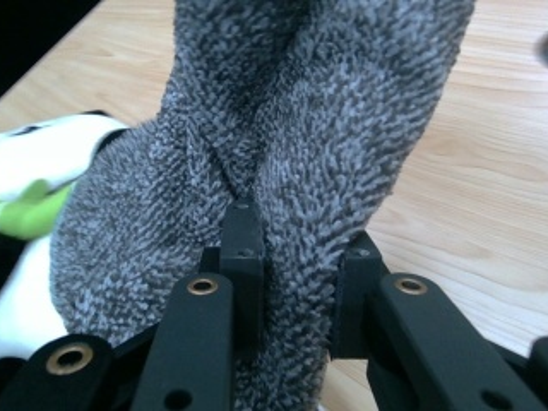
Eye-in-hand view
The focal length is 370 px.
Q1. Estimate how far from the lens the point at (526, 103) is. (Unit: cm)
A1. 24.3 centimeters

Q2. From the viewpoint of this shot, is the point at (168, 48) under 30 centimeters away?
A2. No

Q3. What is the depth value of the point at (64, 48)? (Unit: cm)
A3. 47.5 centimeters

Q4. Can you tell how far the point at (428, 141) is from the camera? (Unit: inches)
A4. 9.8 inches

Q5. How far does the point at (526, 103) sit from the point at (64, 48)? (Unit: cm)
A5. 51.6 centimeters

